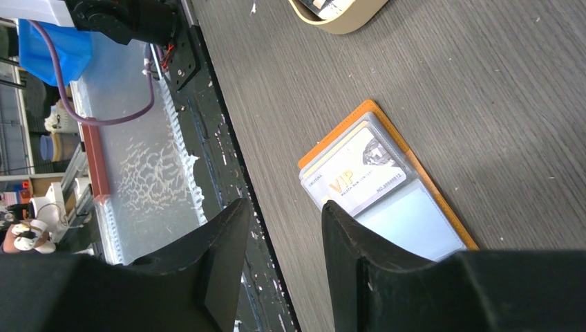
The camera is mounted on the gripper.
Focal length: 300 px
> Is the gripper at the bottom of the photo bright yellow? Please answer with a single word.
No
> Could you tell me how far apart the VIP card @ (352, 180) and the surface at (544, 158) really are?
0.133 m.
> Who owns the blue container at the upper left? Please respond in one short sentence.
The photo does not show who owns the blue container, so I cannot tell.
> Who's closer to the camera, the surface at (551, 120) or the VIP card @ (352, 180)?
The surface at (551, 120).
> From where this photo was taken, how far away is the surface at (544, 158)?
0.193 m.
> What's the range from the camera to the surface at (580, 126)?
0.181 m.
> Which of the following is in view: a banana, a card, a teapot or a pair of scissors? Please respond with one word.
Card
